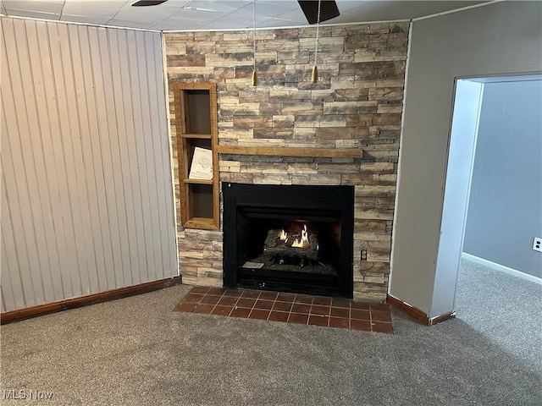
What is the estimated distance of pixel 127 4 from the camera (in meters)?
2.18

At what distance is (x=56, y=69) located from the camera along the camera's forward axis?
8.49ft

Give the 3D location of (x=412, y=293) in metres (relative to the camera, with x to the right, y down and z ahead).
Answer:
(1.05, 0.68, 2.80)

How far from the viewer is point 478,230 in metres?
3.81

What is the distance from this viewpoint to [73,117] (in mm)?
2701

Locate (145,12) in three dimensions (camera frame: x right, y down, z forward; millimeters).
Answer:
(-788, -1196, 2350)

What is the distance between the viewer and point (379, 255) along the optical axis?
2.94m

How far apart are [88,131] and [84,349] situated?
59.9 inches

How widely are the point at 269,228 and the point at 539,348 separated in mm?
2180

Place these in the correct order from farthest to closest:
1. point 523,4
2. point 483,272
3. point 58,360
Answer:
1. point 483,272
2. point 58,360
3. point 523,4

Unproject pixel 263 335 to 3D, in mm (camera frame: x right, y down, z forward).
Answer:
(-49, 910, 2576)

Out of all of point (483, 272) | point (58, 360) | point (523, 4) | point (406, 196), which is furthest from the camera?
point (483, 272)

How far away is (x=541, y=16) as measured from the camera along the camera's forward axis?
190 centimetres

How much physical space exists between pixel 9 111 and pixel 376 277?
2890 millimetres

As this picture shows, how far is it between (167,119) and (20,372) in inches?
77.4

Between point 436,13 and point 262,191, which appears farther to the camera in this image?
point 262,191

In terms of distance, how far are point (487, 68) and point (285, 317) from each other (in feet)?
6.85

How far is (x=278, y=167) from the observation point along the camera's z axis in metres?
2.95

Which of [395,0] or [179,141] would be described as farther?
[179,141]

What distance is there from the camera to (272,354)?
2371 millimetres

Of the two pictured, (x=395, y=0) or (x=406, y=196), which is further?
(x=406, y=196)

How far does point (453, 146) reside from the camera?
243 centimetres

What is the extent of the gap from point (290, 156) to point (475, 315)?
6.10ft
